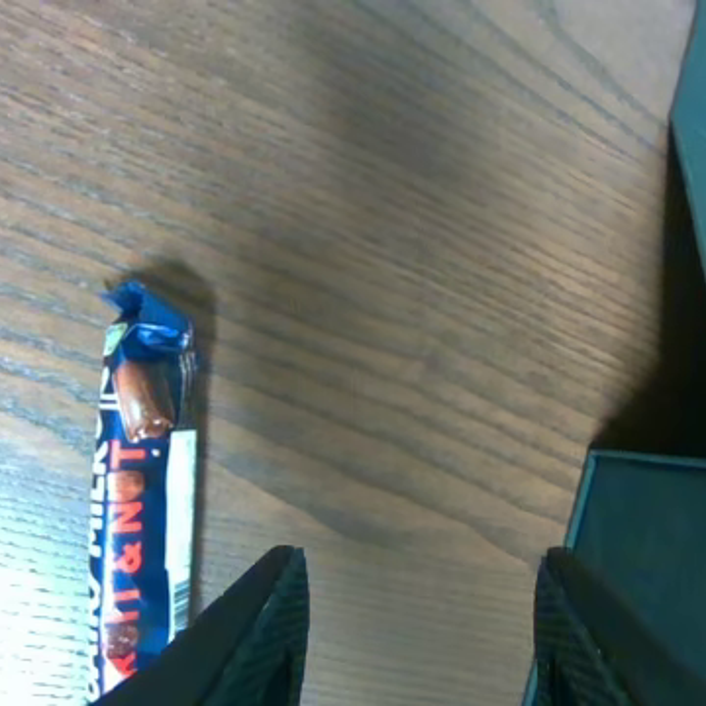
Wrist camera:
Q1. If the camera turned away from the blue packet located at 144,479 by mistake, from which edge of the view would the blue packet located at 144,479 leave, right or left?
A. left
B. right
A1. A

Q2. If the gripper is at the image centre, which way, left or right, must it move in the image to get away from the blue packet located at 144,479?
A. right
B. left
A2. A

